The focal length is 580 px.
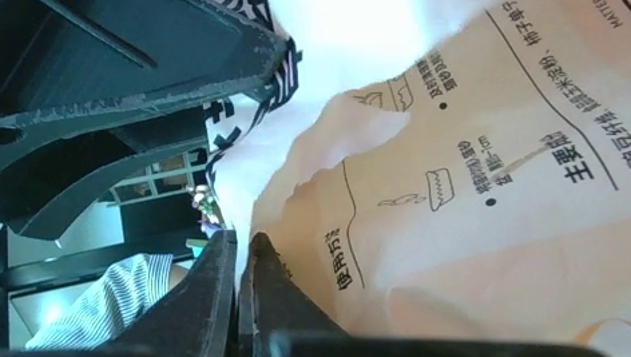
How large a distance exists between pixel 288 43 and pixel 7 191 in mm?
107

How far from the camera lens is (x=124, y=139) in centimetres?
18.1

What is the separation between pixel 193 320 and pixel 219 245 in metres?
0.04

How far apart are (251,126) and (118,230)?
14.901 feet

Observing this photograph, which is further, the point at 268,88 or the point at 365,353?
the point at 268,88

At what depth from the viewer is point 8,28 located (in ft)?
0.52

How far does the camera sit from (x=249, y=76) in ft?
0.48

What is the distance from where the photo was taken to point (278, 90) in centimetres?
14.7

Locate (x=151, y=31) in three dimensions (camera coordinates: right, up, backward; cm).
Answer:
(-4.7, 4.2, -15.8)

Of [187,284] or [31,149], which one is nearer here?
[187,284]

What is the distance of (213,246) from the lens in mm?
121

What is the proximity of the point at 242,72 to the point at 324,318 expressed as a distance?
7.9 cm

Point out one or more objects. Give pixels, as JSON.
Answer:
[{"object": "bag", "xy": [506, 119]}]

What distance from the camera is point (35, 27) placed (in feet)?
0.54

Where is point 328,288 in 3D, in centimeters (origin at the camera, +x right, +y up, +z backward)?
(0.2, -2.5, -13.2)

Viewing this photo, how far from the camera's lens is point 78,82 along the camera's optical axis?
0.16m

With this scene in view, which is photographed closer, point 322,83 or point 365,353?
point 365,353

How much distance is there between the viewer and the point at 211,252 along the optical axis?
118mm
